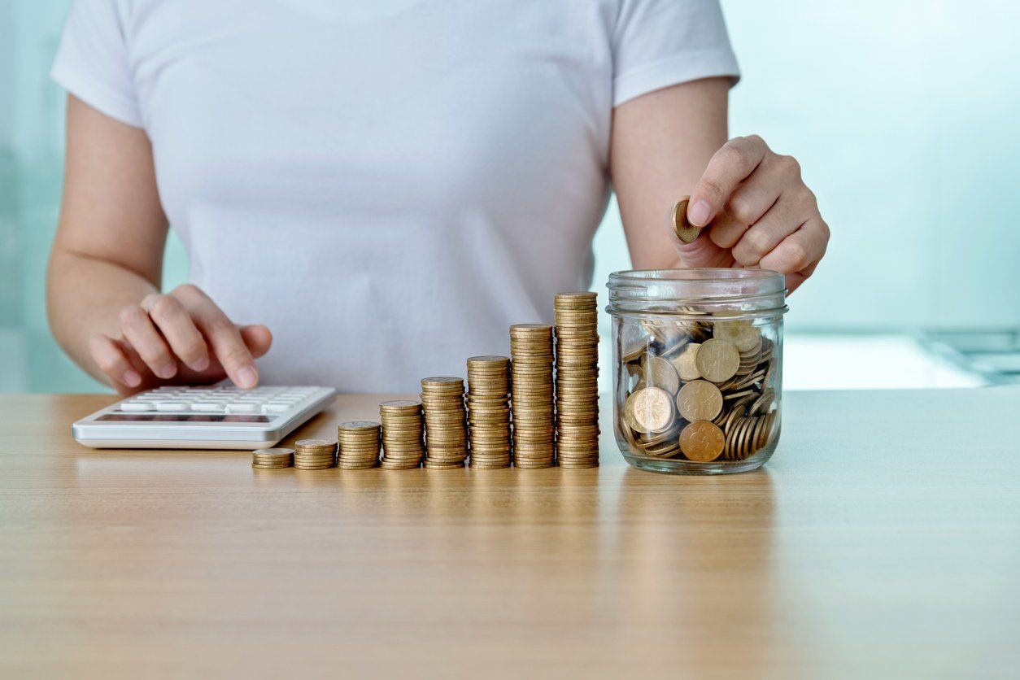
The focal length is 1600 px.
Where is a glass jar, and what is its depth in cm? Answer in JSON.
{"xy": [698, 367], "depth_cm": 74.4}
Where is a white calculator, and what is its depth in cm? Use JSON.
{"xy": [202, 418], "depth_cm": 86.7}
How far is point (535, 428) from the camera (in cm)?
79.1
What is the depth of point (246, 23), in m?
1.12
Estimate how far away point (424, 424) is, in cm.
80.6
